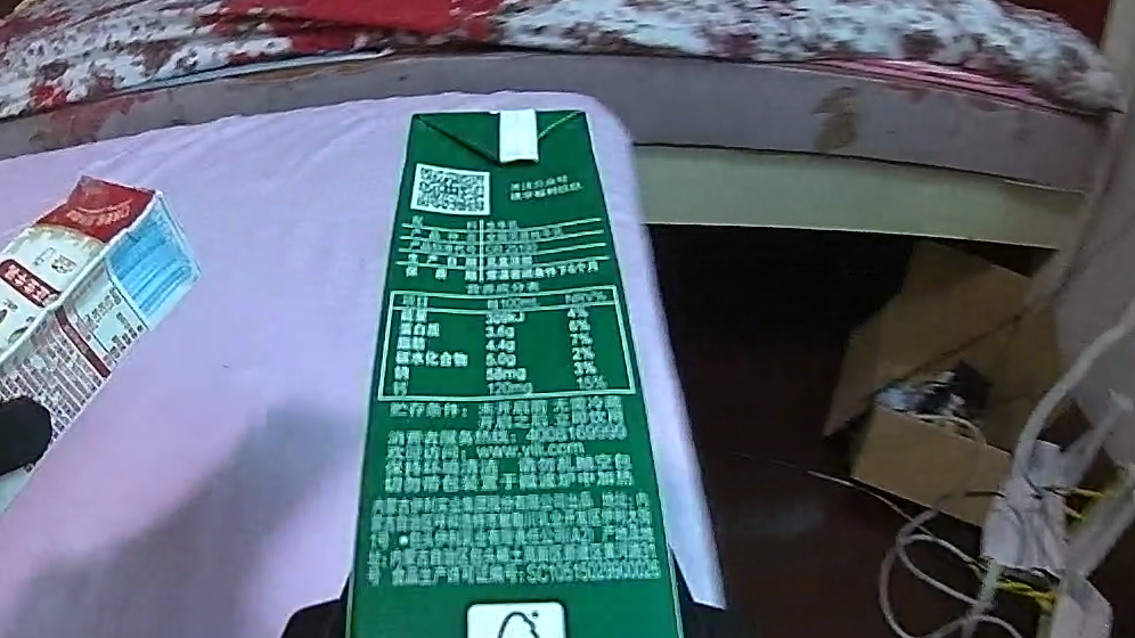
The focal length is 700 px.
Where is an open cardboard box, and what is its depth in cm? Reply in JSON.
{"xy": [938, 383], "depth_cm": 87.7}
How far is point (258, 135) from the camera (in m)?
0.571
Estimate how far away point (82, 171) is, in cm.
55.5
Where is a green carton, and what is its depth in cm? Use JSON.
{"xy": [516, 451], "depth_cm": 8.7}
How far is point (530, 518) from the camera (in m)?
0.082
